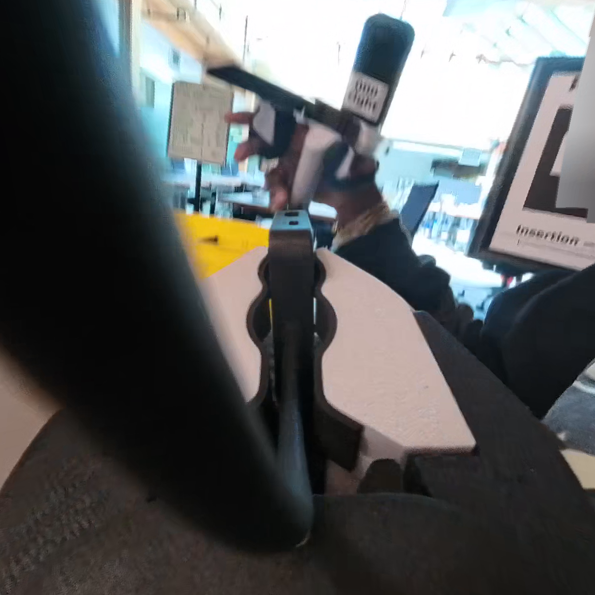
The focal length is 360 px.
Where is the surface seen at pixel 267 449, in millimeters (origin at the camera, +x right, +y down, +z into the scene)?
(-5, 24, 59)

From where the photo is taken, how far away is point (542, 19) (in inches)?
154.44

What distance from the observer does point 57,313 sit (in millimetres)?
35

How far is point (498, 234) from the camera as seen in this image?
539mm

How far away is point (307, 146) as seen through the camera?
0.260m

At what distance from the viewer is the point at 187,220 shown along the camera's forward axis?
1.840ft

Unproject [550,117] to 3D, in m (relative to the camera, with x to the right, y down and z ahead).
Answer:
(0.364, -0.262, 0.505)

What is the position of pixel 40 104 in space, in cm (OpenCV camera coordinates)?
(-1.8, -1.4, 2.4)

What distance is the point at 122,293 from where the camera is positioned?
0.036 metres

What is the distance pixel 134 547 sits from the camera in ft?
0.161

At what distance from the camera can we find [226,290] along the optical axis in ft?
0.333

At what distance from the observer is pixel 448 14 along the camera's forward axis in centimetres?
324.5
